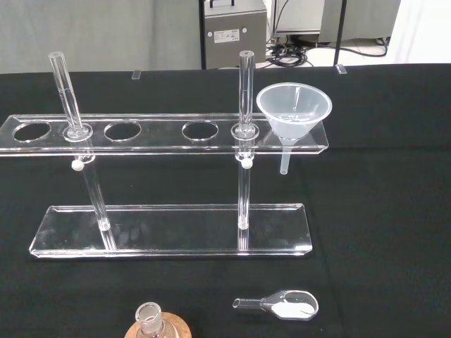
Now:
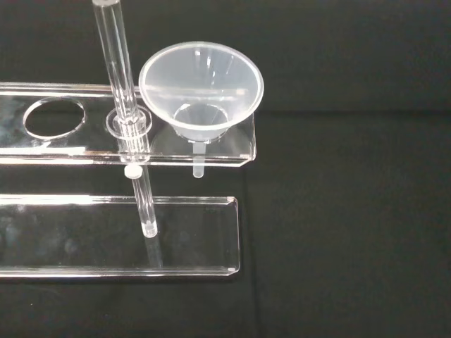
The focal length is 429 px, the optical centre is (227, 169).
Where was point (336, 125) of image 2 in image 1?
[374, 156]
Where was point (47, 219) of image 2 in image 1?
[168, 219]
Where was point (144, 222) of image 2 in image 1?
[241, 215]
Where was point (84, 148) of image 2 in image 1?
[217, 145]
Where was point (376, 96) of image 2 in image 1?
[403, 136]
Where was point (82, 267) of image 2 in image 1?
[197, 249]
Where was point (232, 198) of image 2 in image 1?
[300, 205]
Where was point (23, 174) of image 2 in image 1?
[147, 193]
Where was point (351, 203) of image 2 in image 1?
[391, 207]
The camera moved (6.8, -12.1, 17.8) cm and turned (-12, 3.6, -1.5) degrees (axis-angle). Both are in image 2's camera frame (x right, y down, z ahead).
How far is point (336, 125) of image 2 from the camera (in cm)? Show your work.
Same point in image 1: (374, 156)
Lens distortion: small
With the camera's turn undone = (374, 156) rotated by (12, -3.6, 1.5) degrees = (349, 69)
Shift in y = 69 − 125 = -56 px
Pixels from centre = 69 − 169 = -100 px
Depth = (focal length × move down − pixels from centre × move ahead) ÷ shift = (429 × (-12.1) − (-100) × 17.8) ÷ (-56) = (-5190.9 − (-1780)) ÷ (-56) = -3410.9 ÷ (-56) = 60.9 cm
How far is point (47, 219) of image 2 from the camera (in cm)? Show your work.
Same point in image 1: (168, 219)
Lens distortion: small
With the camera's turn undone = (168, 219) rotated by (12, -3.6, 1.5) degrees = (140, 127)
Shift in x = 140 − 47 = 93 px
Pixels from centre = 140 − 227 = -87 px
Depth = (focal length × move right − pixels from centre × move ahead) ÷ shift = (429 × 6.8 − (-87) × 17.8) ÷ 93 = (2917.2 − (-1548.6)) ÷ 93 = 4465.8 ÷ 93 = 48.0 cm
